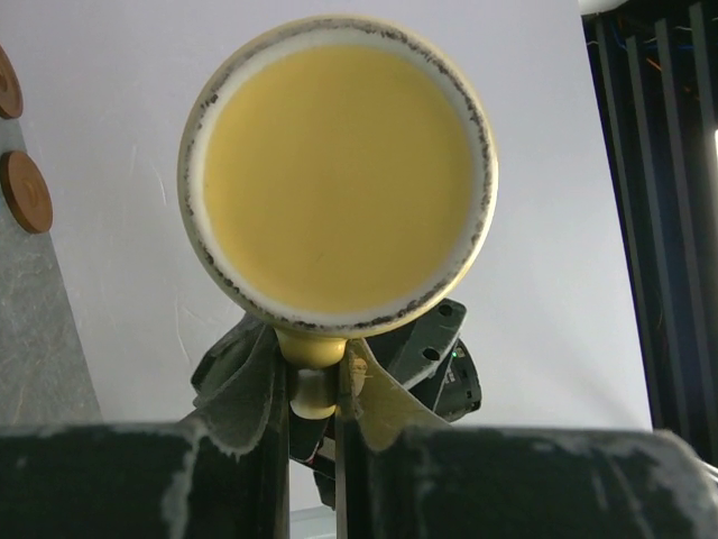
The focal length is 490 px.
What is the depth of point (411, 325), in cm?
23.9
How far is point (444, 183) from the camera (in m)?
0.091
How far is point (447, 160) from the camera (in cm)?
9.1
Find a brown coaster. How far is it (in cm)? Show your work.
Location: (20, 176)
Opposite edges: (10, 152), (41, 231)
Span in the image = √((41 − 10)² + (231 − 152)²) = 85 px
Physical span ≈ 10.4 cm
Distance from the camera = focal length × physical span ÷ span in the image = 490 × 10.4 ÷ 85 = 60.0 cm
